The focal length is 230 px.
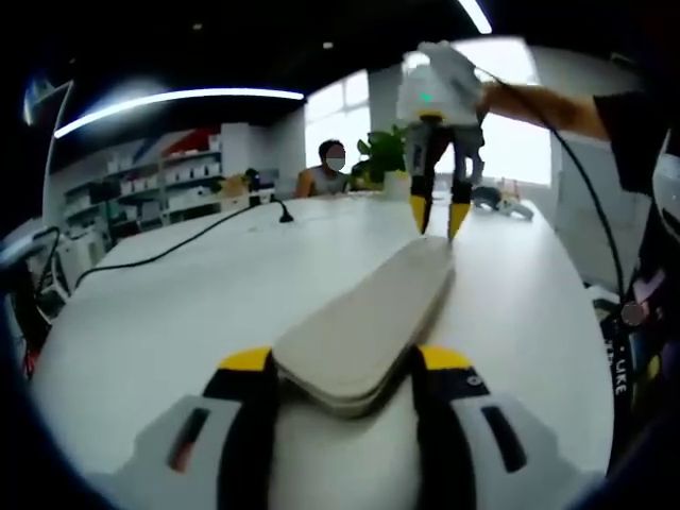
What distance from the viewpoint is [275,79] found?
2.88 metres

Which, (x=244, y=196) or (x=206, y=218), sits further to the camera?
(x=244, y=196)

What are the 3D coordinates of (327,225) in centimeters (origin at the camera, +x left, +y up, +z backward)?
(4.0, 5.8, -48.3)

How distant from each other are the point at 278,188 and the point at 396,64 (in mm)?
2368

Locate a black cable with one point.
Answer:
(172, 249)

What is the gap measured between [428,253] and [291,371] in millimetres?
171

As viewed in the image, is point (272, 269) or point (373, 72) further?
point (373, 72)

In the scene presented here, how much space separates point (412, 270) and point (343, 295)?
2.64 inches

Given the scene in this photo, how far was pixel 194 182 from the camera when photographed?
365.7 centimetres

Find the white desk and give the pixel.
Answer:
(150, 319)

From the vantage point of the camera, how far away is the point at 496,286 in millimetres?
184

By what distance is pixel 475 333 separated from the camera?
12.7cm

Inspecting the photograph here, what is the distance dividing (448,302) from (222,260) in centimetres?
28.9

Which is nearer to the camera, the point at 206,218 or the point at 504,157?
the point at 206,218

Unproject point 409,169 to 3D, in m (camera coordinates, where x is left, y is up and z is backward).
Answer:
(-0.072, 0.093, -0.232)

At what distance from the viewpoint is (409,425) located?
73mm

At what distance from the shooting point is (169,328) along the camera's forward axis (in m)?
0.13

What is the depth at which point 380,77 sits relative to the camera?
2.40 m

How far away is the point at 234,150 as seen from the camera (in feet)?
13.55
